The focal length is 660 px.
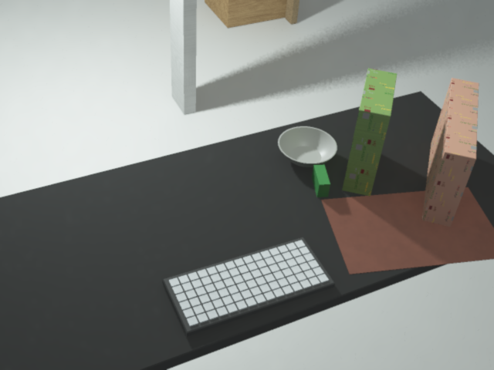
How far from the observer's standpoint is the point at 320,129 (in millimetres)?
1572

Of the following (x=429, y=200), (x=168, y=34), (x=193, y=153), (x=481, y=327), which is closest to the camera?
(x=429, y=200)

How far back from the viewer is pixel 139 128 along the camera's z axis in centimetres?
271.4

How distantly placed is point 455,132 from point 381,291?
93.0 centimetres

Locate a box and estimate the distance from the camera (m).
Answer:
[370, 131], 1.352 m

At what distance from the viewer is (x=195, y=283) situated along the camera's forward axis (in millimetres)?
1233

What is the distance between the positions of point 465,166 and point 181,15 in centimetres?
151.9

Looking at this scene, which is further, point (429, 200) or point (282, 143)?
point (282, 143)

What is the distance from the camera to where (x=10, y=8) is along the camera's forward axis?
339.3cm

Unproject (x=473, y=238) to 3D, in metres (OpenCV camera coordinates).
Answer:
(0.475, 0.113, 1.386)

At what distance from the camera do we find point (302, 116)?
2.84m

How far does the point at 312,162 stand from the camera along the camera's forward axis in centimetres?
153.5

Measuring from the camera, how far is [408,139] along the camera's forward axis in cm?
163.0

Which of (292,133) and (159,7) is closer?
(292,133)

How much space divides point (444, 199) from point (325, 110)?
1.56m

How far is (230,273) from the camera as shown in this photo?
1257 mm

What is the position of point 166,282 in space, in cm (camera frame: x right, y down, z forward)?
(-15.1, 18.3, 123.4)

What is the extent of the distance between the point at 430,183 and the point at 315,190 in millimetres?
247
